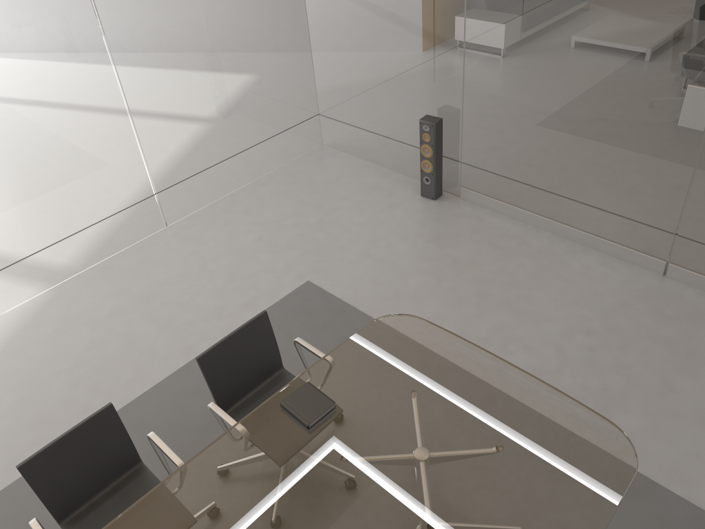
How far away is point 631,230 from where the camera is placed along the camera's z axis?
4197 millimetres

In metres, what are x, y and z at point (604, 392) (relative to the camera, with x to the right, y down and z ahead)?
(1.43, 0.72, 3.45)

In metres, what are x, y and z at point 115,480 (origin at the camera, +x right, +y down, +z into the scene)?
(-1.07, 0.97, 2.75)

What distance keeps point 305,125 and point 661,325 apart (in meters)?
3.64

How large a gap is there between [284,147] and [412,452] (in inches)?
158

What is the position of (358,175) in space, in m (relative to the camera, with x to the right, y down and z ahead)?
(0.05, -0.82, 5.65)

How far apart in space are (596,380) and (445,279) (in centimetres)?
125

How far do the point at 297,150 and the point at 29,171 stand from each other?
2.49 meters

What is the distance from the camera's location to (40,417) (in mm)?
3663

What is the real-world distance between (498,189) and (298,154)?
83.5 inches

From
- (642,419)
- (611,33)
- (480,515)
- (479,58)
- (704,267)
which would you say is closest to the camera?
(480,515)

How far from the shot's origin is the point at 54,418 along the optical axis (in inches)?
144

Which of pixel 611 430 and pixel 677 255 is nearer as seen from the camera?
pixel 611 430

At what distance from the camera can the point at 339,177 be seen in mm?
5660

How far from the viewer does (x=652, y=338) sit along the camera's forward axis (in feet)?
12.3

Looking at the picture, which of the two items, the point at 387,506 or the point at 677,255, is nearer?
the point at 387,506

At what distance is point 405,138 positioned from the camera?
17.5ft

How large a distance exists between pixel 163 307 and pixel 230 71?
2.07 m

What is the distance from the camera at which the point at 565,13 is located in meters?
3.78

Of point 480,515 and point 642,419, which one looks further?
point 642,419

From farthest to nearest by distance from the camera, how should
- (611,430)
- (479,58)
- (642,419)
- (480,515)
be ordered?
(479,58) > (642,419) > (611,430) > (480,515)

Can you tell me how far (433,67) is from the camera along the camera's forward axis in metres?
4.72

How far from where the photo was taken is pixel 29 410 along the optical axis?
3.71 meters
